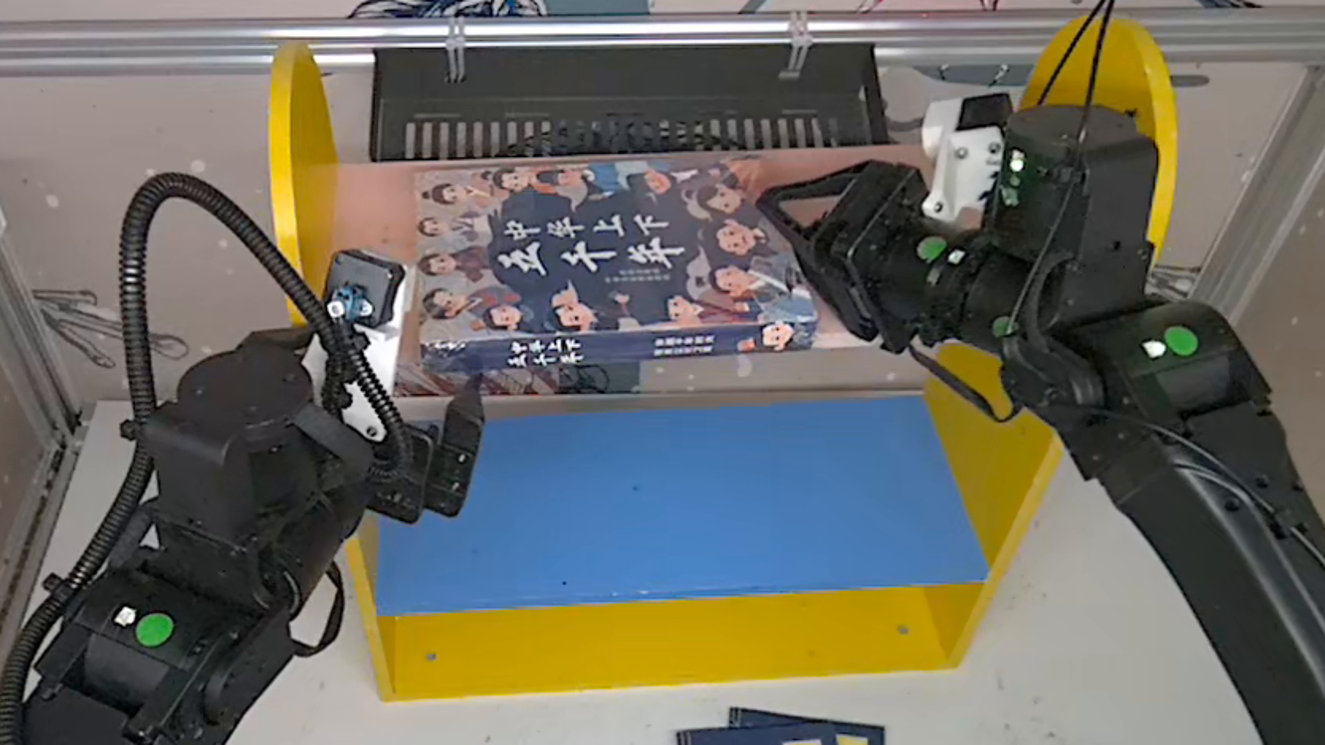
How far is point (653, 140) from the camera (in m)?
1.070
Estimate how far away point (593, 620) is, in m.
1.040
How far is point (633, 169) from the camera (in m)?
0.771
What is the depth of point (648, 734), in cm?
98.1
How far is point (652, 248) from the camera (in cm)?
72.0
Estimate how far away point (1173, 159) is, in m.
0.654
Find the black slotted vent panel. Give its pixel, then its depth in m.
(432, 105), 0.949 m
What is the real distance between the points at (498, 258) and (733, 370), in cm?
58.5
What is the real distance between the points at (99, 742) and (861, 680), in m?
0.729
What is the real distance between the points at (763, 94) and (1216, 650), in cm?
60.1
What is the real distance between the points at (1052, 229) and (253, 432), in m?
0.378
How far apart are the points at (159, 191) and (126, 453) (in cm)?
82.7
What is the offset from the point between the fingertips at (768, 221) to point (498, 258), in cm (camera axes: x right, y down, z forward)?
-16.8, 2.5, -0.8
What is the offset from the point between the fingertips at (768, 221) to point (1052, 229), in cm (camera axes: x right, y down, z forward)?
10.1, 4.7, -17.7
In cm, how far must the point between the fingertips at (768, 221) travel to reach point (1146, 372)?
27.1
